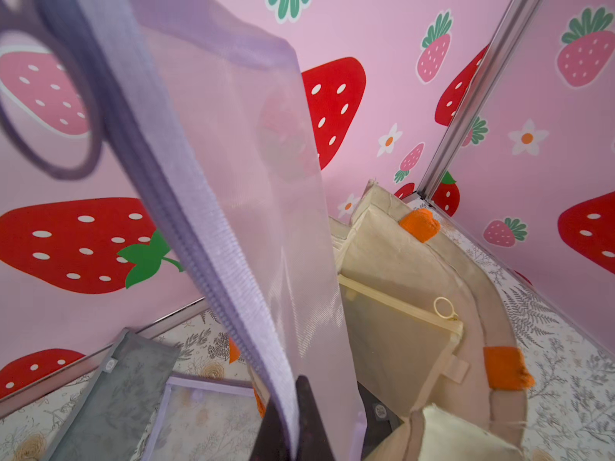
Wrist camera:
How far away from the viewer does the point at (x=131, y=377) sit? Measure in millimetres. 401 mm.
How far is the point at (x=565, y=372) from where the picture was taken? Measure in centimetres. 45.9 cm.
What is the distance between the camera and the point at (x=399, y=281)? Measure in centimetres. 32.0 cm.
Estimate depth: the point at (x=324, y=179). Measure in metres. 0.475 m.
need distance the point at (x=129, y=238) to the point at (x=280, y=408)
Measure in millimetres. 341 mm.
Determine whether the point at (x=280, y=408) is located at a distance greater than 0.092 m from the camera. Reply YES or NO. NO.
